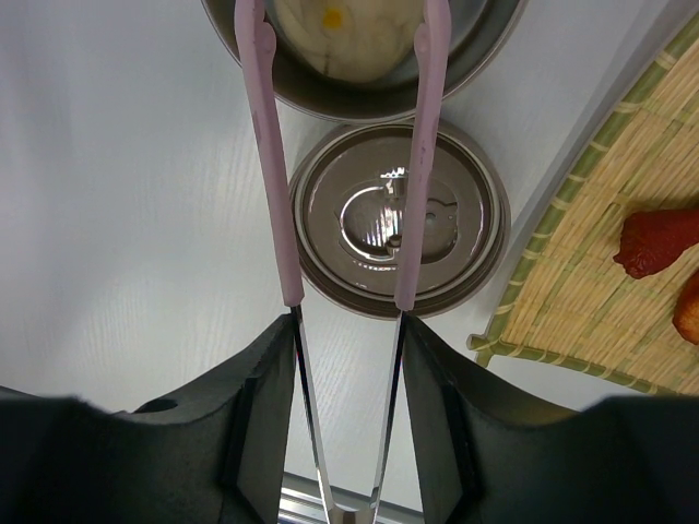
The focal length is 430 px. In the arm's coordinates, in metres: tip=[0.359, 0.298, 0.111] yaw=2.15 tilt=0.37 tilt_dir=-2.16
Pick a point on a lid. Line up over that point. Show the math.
Lid: pixel (351, 185)
Spot straight below the gripper: (376, 213)
Gap right in the picture ≈ -0.013 m
Gap up in the picture ≈ 0.016 m
Picture right, in the arm's axes = (cos(yaw), sin(yaw)) = (cos(2.15), sin(2.15)) = (-0.547, 0.837)
Picture up, in the arm's axes = (-sin(yaw), cos(yaw)) = (-0.837, -0.547)
Move = gap right × picture right + gap up × picture up = -0.013 × (-0.547, 0.837) + 0.016 × (-0.837, -0.547) = (-0.006, -0.020) m
Goal = tip + move = (0.359, 0.298) + (-0.006, -0.020) = (0.353, 0.278) m
Length of the move = √((-0.006)² + (-0.020)²) = 0.021 m
Lined up before the move (within 0.02 m)? 0.021 ≥ 0.02, so no
